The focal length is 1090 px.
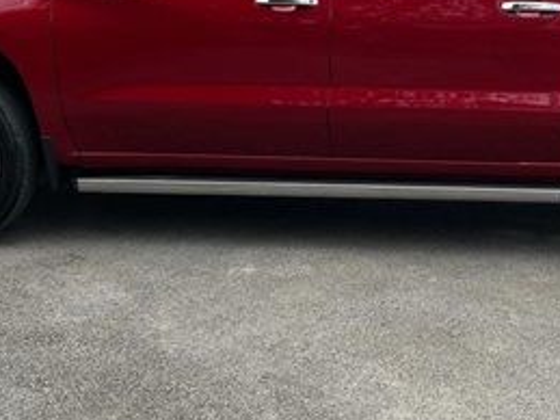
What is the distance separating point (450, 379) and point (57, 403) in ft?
4.34

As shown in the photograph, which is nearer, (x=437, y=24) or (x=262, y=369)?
(x=262, y=369)

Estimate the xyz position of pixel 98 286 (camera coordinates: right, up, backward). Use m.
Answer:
(-0.76, -0.32, -4.79)

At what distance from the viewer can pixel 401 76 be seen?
4868 millimetres

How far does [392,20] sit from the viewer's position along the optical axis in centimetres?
480

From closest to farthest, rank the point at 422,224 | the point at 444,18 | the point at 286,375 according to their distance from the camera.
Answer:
the point at 286,375 → the point at 444,18 → the point at 422,224

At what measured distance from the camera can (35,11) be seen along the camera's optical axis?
5015 mm

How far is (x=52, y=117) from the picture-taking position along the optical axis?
5.15 meters

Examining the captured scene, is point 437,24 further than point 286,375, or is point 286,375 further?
point 437,24

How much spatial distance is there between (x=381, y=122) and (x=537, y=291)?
1.03 meters

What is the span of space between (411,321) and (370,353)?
1.23 feet

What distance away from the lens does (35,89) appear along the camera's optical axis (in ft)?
16.8

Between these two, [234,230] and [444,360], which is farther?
[234,230]

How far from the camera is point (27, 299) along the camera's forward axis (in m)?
4.64

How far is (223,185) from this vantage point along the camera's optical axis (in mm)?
5126

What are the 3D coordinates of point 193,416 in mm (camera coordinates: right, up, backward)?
(-270, -659, -3601)

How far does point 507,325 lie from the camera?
14.2 feet

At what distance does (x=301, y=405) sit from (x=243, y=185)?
166cm

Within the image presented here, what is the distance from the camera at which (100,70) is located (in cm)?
504

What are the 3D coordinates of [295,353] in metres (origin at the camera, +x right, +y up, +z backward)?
(0.06, -0.53, -4.07)

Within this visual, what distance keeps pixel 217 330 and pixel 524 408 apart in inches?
50.0

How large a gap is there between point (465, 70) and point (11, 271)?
219 cm

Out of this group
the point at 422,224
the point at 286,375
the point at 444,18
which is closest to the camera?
the point at 286,375
